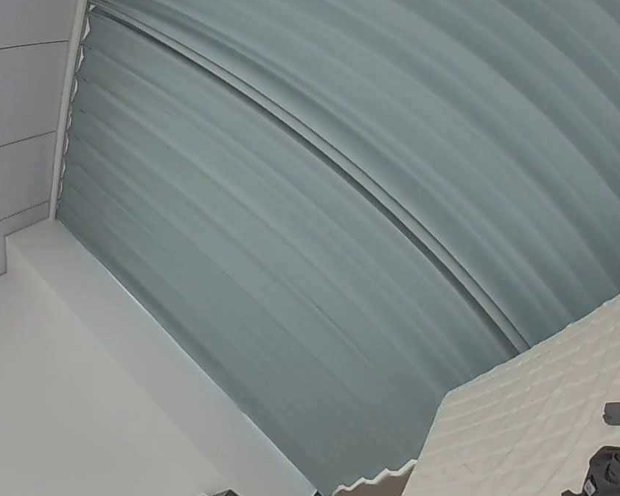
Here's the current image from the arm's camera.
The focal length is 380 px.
(1) Please verify whether the lens is less than 3 meters from the point at (x=378, y=463). (yes/no)
Solution: Yes.
(2) What distance is there between the point at (x=96, y=120) and the point at (x=56, y=294)?
Solution: Approx. 1.18 meters.
(3) depth from camera for the point at (x=96, y=120)
Solution: Approx. 2.06 meters.
(4) How far into the scene is the point at (x=56, y=294), counting from the camera?
Solution: Approx. 2.16 meters.
(5) Let me know the depth of the point at (x=256, y=437).
Solution: Approx. 2.31 meters.
(6) In this picture, how far from the camera is the point at (x=217, y=35)?
Solution: Approx. 1.61 meters.
(7) How far is the point at (x=264, y=336) from where the picture was taken?
Solution: Approx. 2.09 meters.
(8) Distance of the point at (x=298, y=438) from the lens?
Solution: Approx. 2.23 meters.
